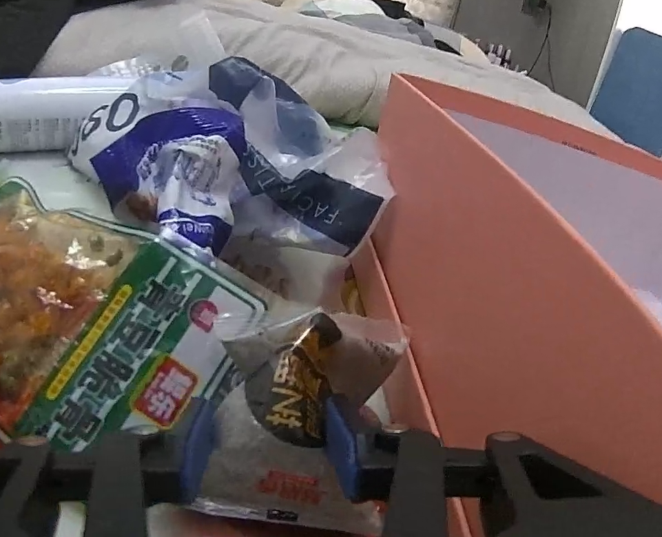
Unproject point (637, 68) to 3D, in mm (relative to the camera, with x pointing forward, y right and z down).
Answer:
(1397, 1049, -668)

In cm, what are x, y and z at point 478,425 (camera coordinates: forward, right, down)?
(14.8, 4.6, 4.7)

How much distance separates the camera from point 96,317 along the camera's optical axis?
0.562ft

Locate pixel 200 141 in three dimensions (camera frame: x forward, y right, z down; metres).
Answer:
(0.231, -0.061, -0.061)

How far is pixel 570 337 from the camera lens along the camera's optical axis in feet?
0.368

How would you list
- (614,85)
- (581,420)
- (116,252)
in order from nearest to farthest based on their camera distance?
1. (581,420)
2. (116,252)
3. (614,85)

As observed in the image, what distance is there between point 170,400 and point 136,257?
5.6cm

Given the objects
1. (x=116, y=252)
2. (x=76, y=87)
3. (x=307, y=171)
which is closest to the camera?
(x=116, y=252)

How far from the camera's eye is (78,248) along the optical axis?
181 mm

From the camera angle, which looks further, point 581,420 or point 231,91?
point 231,91

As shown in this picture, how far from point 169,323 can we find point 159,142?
0.091 meters

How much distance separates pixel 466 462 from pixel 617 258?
1.203 ft

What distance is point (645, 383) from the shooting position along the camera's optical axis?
0.282 feet

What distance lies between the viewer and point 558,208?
0.349 m

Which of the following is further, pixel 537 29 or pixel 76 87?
pixel 537 29

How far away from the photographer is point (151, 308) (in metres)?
0.178

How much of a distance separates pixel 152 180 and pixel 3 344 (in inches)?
3.63

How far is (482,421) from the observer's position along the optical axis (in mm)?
145

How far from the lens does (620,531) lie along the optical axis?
5.6cm

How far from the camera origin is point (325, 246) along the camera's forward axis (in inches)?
10.05

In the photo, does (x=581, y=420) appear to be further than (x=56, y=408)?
No

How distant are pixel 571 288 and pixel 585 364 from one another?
0.019 m

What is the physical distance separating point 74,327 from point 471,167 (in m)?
0.154
